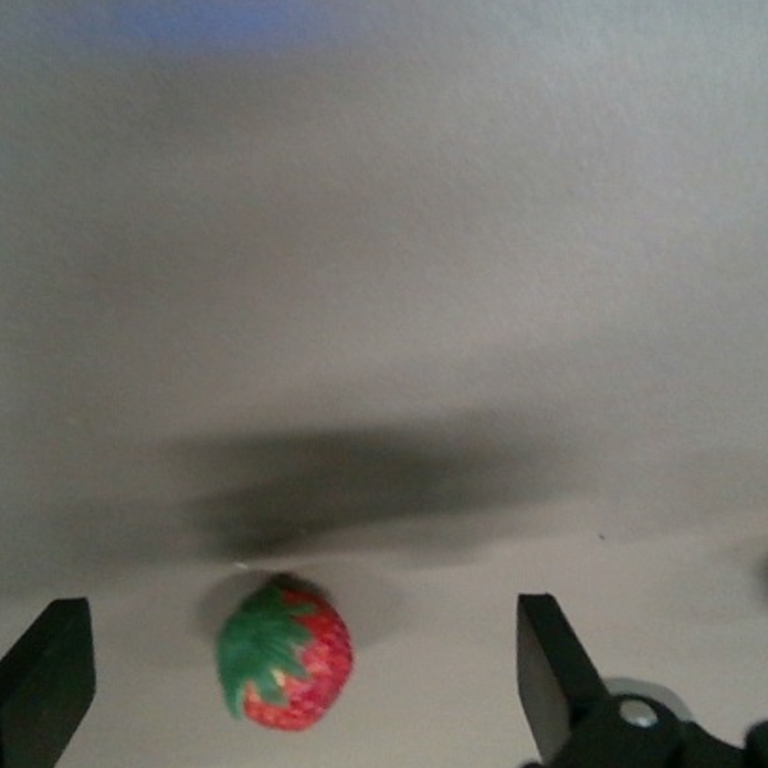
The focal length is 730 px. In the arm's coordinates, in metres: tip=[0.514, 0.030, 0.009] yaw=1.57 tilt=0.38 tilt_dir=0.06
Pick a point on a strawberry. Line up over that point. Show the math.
Strawberry: pixel (283, 646)
Where the gripper would land: (306, 559)
Error right in the picture ≈ -0.005 m
Error up in the picture ≈ -0.009 m
Picture right, in the arm's axes = (cos(yaw), sin(yaw)) = (cos(1.57), sin(1.57)) = (0.001, 1.000)
Picture up, in the arm's axes = (-sin(yaw), cos(yaw)) = (-1.000, 0.001)
Move = error right × picture right + error up × picture up = -0.005 × (0.001, 1.000) + (-0.009) × (-1.000, 0.001) = (0.009, -0.005) m
New position = tip + move = (0.514, 0.030) + (0.009, -0.005) = (0.523, 0.025) m
Length of the move = √(0.009² + (-0.005)²) = 0.010 m
Lined up before moving (within 0.02 m)? 0.010 < 0.02, so yes
